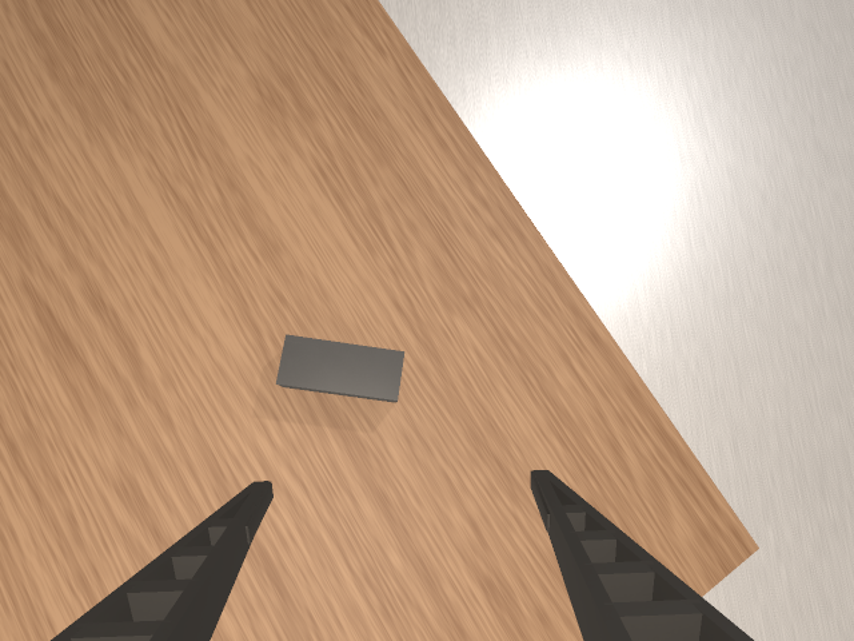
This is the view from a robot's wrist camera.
Prompt: Tell me if the tool tip is pointed at the block at (340,369) with no more than 2 centimetres of miss.
Response: No

Prompt: What's the left-right and up-down distance between where the gripper is pointing and the spot at pixel (719,574)? Answer in cm.
Response: 18.1 centimetres to the right, then 12.9 centimetres down

Prompt: left/right distance from the fingertips to the spot at pixel (765,629)
Answer in cm.
Response: 20.4 centimetres to the right

